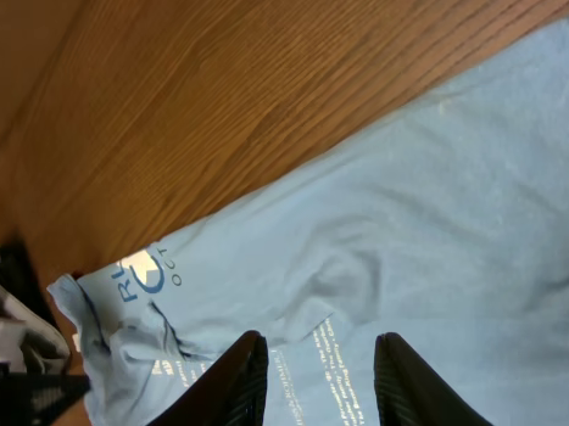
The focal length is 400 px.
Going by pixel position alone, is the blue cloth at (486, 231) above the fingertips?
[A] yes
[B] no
A
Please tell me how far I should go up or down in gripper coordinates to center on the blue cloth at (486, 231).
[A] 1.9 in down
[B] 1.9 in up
A
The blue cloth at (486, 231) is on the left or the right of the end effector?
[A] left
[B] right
B
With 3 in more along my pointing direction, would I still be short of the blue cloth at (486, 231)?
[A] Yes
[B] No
A
